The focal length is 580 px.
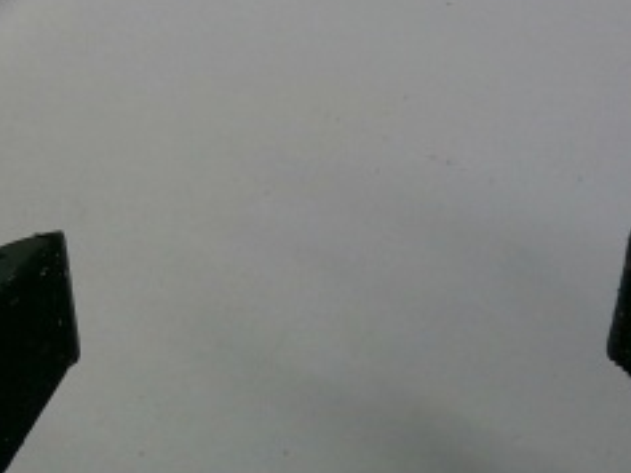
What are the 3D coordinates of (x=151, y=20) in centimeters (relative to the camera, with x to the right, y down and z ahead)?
(-7.2, -9.4, 24.6)

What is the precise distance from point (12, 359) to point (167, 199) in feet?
0.364

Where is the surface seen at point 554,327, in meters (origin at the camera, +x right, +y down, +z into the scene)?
(0.060, 0.023, 0.151)

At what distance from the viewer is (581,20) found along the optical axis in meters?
0.239

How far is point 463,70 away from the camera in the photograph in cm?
22.0

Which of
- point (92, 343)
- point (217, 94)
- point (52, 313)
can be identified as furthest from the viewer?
point (217, 94)

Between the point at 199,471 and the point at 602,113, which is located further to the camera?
the point at 602,113

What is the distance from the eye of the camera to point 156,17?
0.247 metres

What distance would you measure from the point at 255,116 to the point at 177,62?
48mm

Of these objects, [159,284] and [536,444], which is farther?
[159,284]

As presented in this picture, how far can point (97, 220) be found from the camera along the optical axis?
174mm

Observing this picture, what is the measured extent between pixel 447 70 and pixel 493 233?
0.079 metres

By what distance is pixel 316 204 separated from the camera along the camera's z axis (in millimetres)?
178

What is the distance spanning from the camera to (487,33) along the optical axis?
235 millimetres

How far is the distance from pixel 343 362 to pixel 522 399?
0.042 m

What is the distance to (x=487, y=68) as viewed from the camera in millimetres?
220

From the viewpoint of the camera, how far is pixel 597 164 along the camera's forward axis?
7.39 inches

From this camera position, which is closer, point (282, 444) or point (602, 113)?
point (282, 444)

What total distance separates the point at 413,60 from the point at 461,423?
0.142 m

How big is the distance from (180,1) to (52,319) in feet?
0.691

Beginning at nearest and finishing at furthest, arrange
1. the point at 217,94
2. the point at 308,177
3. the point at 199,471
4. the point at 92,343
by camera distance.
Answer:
the point at 199,471 < the point at 92,343 < the point at 308,177 < the point at 217,94

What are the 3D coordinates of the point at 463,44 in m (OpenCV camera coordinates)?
(0.058, -0.076, 0.230)

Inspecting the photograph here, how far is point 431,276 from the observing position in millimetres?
161
